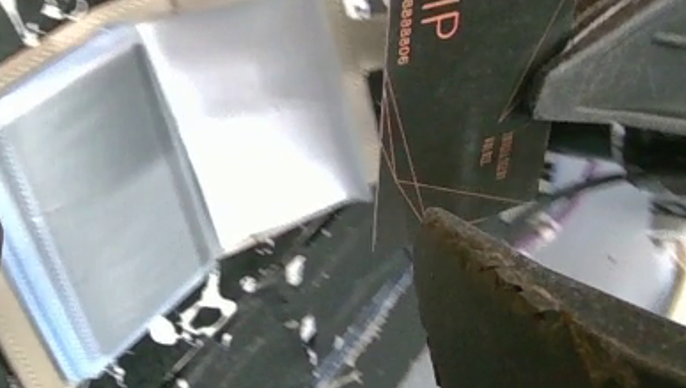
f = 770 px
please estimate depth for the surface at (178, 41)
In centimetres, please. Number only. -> 23.8
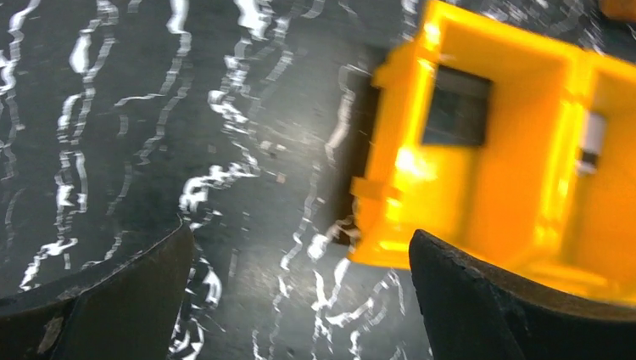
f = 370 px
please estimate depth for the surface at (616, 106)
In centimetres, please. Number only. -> 32.7
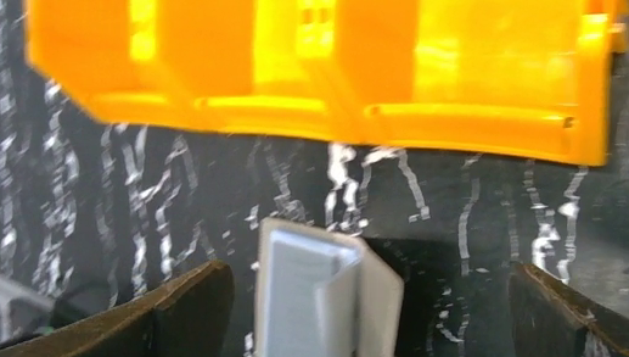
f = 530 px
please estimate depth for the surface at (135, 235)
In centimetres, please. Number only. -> 46.6
